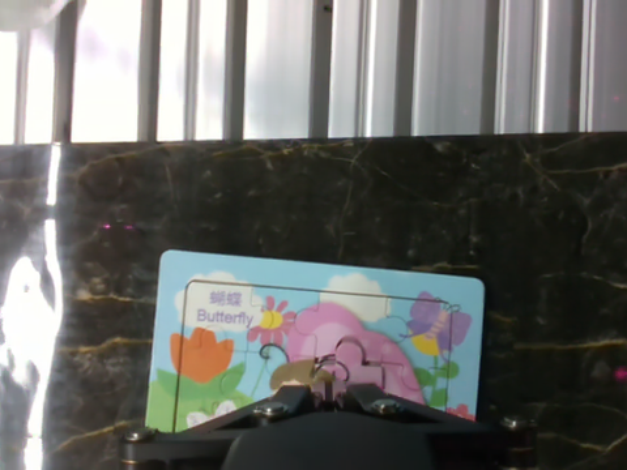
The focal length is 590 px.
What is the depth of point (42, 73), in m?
0.275
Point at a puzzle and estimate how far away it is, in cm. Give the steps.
Pixel: (271, 324)
Opposite edges: (154, 339), (478, 368)
Apparent size = sqrt((478 - 154)**2 + (368 - 339)**2) = 325 px
Actual size ~ 14.7 cm
Distance from the camera = focal length * actual size / apparent size = 590 * 14.7 / 325 = 26.7 cm
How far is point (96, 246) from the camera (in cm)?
27.2
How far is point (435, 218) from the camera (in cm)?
27.2
